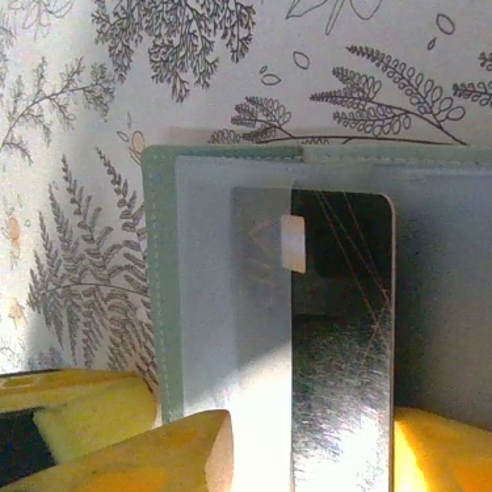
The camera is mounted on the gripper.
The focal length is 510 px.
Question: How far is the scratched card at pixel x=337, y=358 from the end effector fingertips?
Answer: roughly 1.7cm

